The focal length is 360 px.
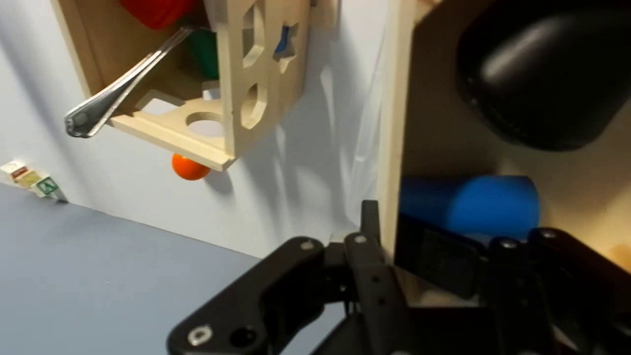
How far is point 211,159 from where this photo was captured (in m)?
0.287

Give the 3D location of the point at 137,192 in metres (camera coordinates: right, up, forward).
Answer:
(-0.317, -0.022, 0.636)

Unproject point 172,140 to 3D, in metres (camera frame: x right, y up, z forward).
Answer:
(-0.120, 0.032, 0.300)

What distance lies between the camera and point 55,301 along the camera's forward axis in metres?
0.572

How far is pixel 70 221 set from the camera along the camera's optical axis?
718mm

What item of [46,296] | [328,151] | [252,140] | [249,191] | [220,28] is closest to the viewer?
[220,28]

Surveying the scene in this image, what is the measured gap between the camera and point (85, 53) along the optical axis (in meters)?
0.285

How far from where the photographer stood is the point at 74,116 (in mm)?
301

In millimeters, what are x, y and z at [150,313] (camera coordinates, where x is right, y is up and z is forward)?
(-250, -201, 540)

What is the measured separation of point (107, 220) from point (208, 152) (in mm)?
540

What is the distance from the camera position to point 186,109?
333mm

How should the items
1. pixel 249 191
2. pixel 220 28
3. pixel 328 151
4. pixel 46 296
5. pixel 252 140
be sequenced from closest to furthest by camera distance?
pixel 220 28, pixel 252 140, pixel 328 151, pixel 249 191, pixel 46 296

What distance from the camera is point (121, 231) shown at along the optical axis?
68.1cm

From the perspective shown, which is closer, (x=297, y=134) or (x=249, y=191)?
(x=297, y=134)

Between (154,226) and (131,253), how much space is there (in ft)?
0.210

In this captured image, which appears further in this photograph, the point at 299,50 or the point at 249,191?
the point at 249,191

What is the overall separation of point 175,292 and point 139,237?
16.0 centimetres

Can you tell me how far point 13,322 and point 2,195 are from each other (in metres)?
0.395

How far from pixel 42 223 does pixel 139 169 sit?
304mm

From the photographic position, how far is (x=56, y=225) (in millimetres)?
714

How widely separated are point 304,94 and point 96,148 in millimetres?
423

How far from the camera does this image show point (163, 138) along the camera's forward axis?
0.983 feet

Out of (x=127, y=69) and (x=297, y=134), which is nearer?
(x=127, y=69)
